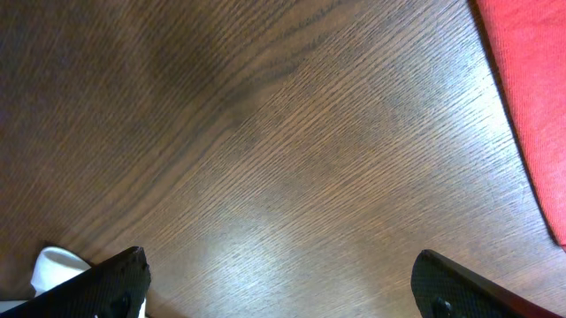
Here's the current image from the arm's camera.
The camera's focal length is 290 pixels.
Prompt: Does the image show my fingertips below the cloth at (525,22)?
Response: yes

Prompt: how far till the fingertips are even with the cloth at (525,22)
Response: around 6.6cm

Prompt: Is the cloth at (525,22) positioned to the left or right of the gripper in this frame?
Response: right

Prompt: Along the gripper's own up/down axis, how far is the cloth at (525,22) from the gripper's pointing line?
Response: up by 7.3cm

